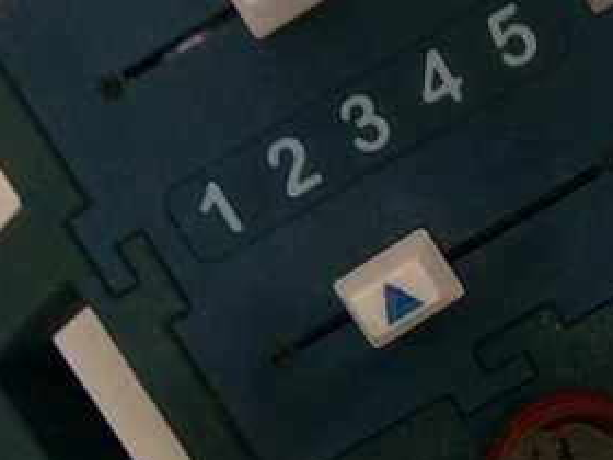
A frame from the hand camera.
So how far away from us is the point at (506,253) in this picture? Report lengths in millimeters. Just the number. 167
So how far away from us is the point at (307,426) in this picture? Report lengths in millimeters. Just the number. 175
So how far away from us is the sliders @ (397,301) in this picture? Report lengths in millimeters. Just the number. 156
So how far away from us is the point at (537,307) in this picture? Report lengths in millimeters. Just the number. 166
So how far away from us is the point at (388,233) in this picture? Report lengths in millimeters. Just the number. 170
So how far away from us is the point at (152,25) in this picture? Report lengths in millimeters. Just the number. 173
